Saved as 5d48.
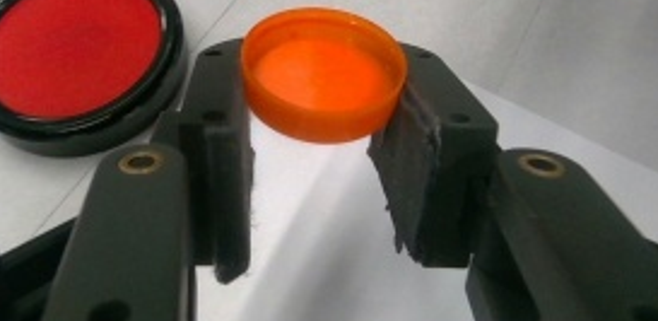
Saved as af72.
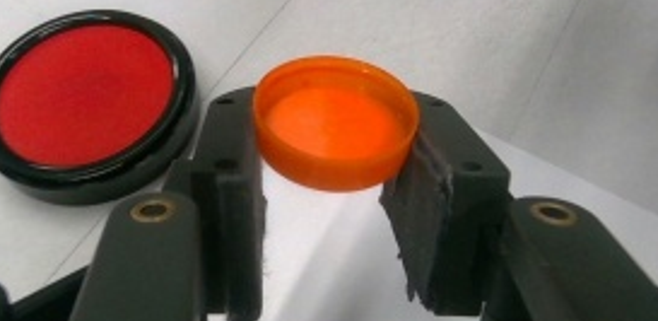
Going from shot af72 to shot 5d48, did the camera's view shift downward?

yes

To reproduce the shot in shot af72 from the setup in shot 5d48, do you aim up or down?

up

